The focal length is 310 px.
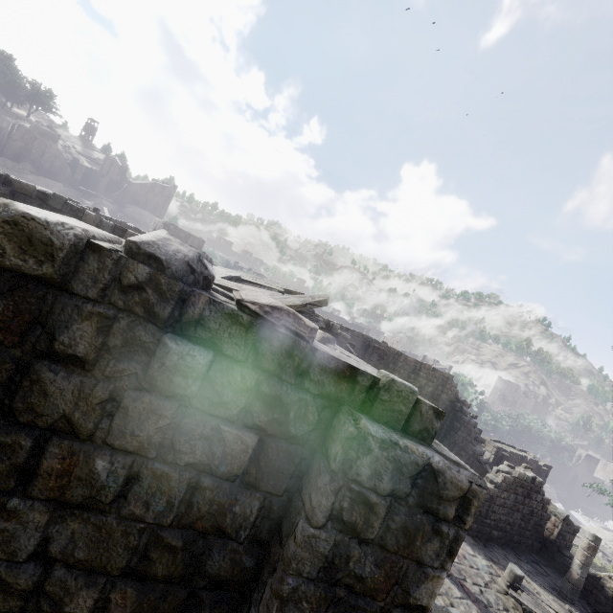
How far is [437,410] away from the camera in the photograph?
2623mm

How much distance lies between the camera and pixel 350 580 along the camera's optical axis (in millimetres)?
2160

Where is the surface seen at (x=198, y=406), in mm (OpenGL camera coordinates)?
(-751, -698, -2137)

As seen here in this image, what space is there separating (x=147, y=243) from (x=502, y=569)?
19877mm

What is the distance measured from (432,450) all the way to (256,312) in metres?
1.78

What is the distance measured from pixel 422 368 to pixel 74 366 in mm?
25927

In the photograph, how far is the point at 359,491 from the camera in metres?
2.13

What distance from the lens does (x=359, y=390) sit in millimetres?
2434

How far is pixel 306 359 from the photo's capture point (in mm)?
2293

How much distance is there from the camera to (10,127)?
5831 cm

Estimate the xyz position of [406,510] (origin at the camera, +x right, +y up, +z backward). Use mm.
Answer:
(726, -1477, -2225)

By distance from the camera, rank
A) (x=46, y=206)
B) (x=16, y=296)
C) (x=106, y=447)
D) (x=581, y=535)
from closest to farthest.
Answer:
1. (x=16, y=296)
2. (x=106, y=447)
3. (x=46, y=206)
4. (x=581, y=535)

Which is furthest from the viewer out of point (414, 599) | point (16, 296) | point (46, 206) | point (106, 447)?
point (46, 206)

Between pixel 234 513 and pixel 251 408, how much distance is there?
0.82 meters

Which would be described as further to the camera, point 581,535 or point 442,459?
point 581,535

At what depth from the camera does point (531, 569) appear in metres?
15.0

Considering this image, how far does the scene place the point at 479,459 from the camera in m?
22.1

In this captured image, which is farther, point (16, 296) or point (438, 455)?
point (438, 455)

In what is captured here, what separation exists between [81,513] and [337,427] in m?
1.81

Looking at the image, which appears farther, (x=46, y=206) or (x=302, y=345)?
(x=46, y=206)

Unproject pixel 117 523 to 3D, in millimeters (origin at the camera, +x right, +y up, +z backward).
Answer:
(-1301, -1492, -2107)

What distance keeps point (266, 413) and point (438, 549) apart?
1.66 m

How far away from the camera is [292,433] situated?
2334mm
